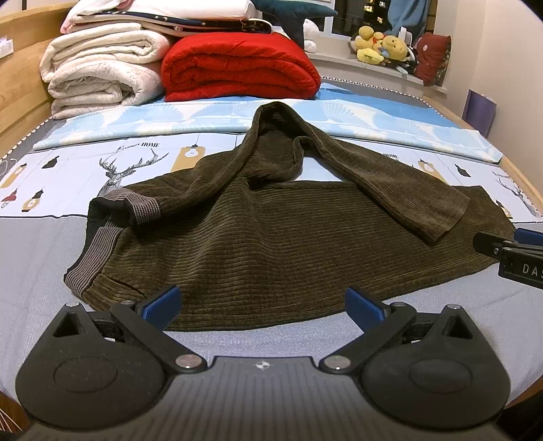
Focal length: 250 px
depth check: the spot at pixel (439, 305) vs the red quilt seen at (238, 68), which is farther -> Farther: the red quilt seen at (238, 68)
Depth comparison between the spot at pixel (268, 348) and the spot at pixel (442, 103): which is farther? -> The spot at pixel (442, 103) sits farther back.
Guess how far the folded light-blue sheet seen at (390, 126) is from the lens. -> Close to 29.4 inches.
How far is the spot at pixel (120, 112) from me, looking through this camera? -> It's about 28.1 inches away.
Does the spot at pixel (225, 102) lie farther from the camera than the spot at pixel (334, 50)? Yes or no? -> no
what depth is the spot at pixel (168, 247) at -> I'd estimate 13.0 inches.
